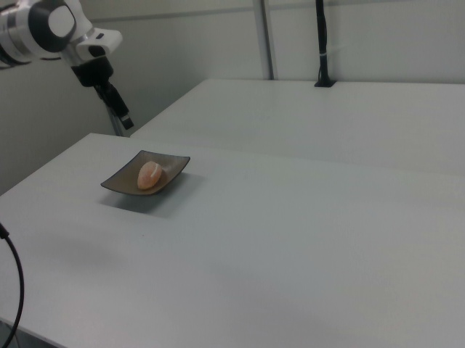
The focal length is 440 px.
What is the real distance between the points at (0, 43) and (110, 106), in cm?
24.5
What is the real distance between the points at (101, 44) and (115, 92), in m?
0.102
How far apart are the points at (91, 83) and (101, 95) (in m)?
0.040
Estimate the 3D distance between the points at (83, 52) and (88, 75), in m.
0.053
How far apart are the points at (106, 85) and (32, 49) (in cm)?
18.6
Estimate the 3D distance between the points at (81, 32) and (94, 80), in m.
0.100
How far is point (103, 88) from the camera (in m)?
0.934
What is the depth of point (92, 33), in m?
0.883
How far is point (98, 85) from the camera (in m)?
0.928
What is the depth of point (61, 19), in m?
0.785
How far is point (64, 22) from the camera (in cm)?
79.1
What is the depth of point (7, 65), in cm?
81.7
